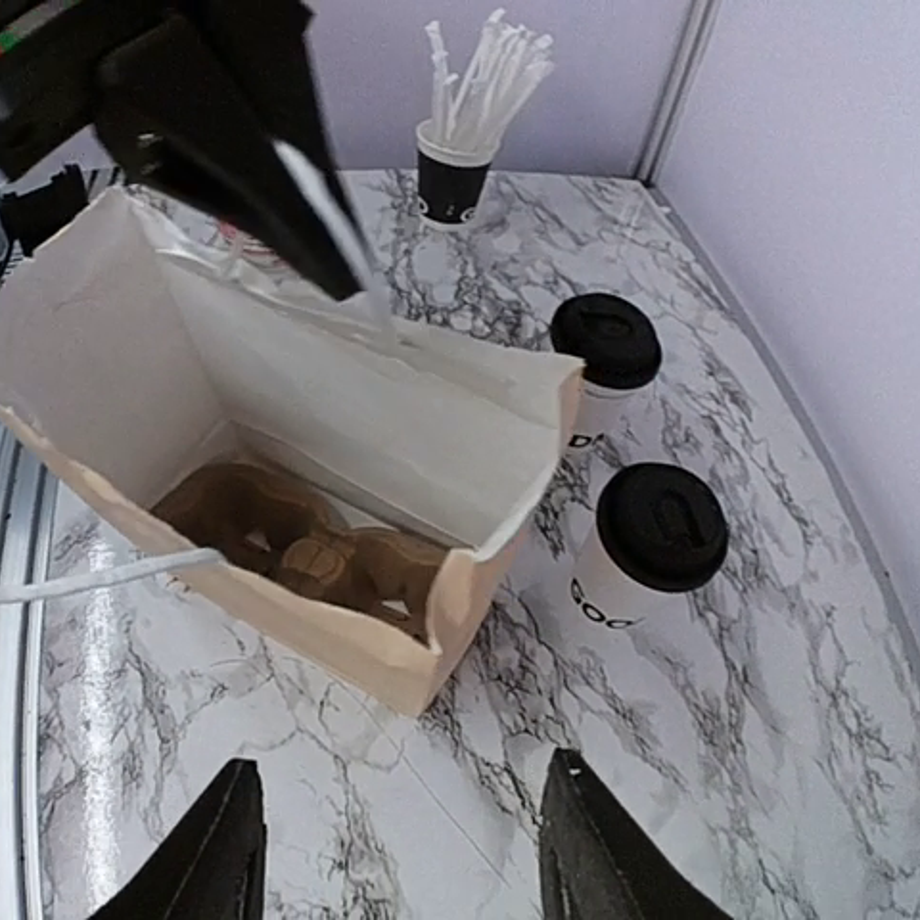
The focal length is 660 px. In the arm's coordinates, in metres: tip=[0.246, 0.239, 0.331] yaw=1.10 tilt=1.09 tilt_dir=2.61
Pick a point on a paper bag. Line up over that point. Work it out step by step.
Paper bag: at (98, 363)
Where the gripper would land: (342, 853)
Gap right in the image ≈ -0.127 m
Gap up in the image ≈ 0.191 m
Image right, in the arm's axes = (cos(yaw), sin(yaw)) = (cos(1.10), sin(1.10)) = (0.454, 0.891)
Image up, in the arm's axes = (-sin(yaw), cos(yaw)) = (-0.891, 0.454)
Move = gap right * image right + gap up * image up = -0.127 * (0.454, 0.891) + 0.191 * (-0.891, 0.454) = (-0.228, -0.026) m
New position = tip + move = (0.246, 0.239) + (-0.228, -0.026) = (0.018, 0.213) m
Distance to move = sqrt((-0.228)^2 + (-0.026)^2) = 0.229 m
Lined up before the move (within 0.02 m)? 0.229 >= 0.02, so no
